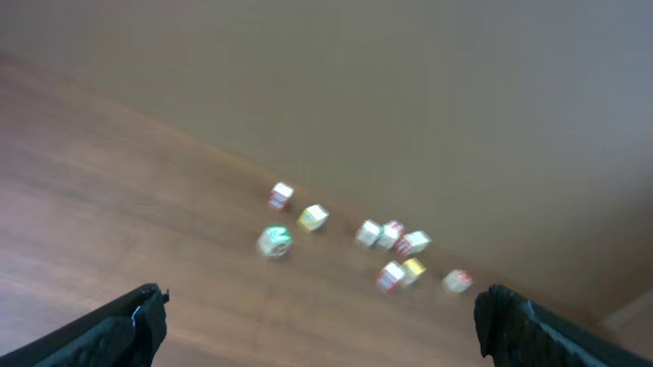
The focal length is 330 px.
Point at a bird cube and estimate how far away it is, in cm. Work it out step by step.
Location: (275, 240)
Opposite edges: (257, 242), (292, 242)
Apparent span = 292 - 257 = 35 px
Actual span ≈ 5.1 cm
Depth = focal length · actual span / apparent span = 330 · 5.1 / 35 = 48.1 cm
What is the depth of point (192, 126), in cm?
61.2
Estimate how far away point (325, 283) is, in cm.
47.9
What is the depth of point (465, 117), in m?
0.603
